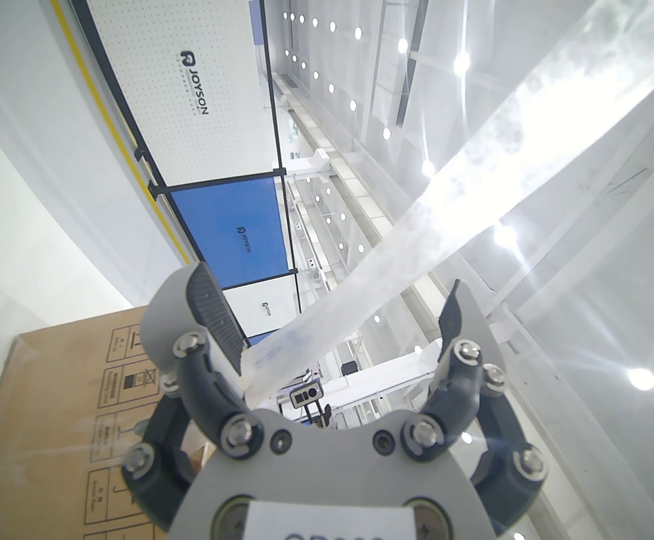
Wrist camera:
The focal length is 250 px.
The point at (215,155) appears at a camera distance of 79 in.
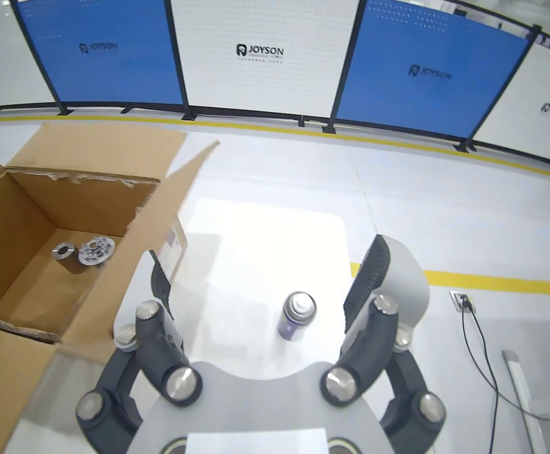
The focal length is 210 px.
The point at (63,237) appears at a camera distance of 16 in.
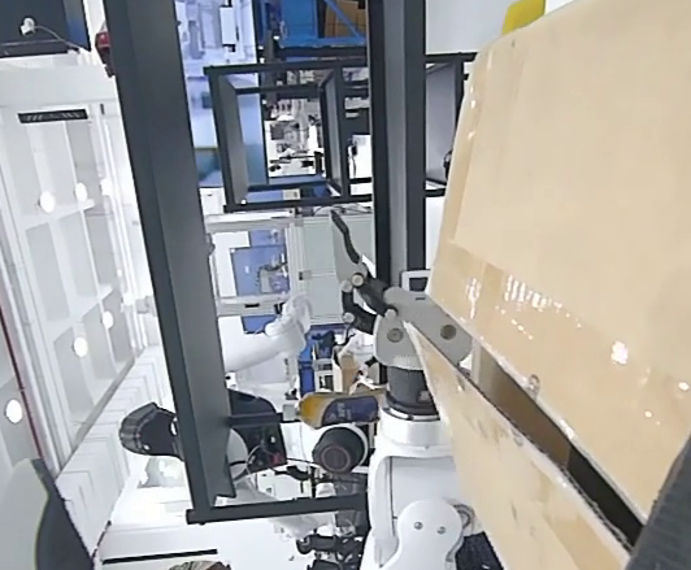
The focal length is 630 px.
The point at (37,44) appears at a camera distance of 142 in.
